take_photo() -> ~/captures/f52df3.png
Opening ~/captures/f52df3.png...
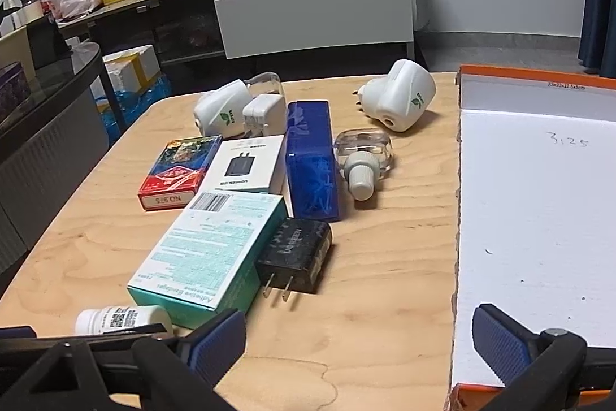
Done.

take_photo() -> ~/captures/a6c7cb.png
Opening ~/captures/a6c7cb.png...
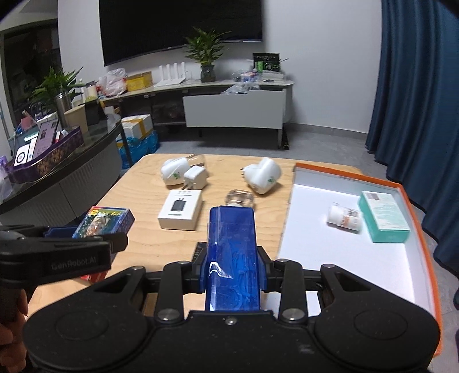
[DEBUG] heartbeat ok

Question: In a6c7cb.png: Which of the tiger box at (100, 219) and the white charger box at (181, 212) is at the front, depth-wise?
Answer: tiger box

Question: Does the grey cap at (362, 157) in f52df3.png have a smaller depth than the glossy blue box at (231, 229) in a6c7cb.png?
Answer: No

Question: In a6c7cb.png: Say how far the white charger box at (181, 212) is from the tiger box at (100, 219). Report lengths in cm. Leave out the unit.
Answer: 13.9

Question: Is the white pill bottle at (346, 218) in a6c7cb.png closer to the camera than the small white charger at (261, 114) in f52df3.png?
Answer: Yes

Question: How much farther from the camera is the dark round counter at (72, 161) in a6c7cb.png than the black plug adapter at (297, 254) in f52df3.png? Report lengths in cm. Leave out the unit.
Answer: 20.1

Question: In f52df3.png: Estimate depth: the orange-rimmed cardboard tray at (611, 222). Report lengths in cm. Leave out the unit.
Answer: 25.7

